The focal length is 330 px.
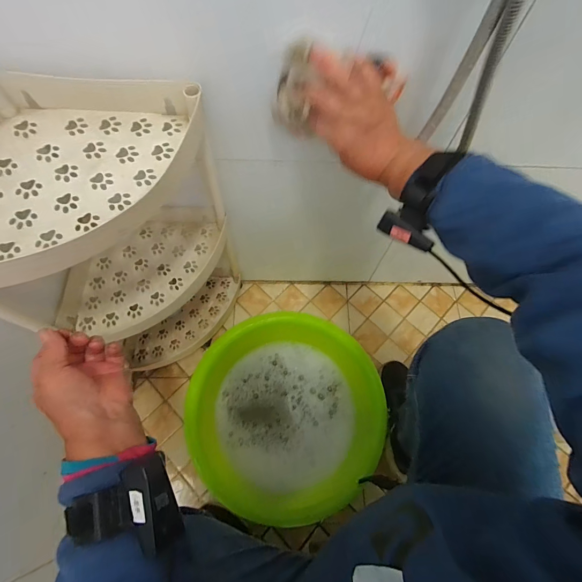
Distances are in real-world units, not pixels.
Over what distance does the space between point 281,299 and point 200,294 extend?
0.677 ft

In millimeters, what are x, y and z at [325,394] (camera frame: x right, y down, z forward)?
(78, 235, 756)

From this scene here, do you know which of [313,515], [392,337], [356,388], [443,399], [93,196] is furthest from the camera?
[392,337]

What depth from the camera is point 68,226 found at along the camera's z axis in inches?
13.99

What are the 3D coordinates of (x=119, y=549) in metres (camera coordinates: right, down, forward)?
(-0.135, 0.204, 0.263)

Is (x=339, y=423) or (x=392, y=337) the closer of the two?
(x=339, y=423)

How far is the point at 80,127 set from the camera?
0.400m

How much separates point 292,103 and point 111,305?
1.420 ft

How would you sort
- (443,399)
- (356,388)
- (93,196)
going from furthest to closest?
(356,388), (443,399), (93,196)

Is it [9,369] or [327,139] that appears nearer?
[327,139]

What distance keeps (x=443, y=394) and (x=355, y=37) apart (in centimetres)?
44.8

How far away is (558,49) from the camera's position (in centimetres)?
72.0

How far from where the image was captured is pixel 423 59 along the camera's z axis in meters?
0.374

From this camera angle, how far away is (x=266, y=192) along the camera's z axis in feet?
2.426

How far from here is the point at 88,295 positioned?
572mm

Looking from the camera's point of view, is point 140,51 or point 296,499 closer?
point 140,51

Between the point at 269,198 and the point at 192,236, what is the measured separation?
0.211 metres

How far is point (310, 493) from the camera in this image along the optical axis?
0.613 metres

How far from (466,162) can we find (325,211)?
425mm

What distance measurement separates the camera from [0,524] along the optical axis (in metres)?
0.403

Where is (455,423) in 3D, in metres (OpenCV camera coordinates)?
(0.205, 0.165, 0.416)

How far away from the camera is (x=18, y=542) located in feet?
1.390

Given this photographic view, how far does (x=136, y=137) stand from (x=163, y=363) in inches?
20.57
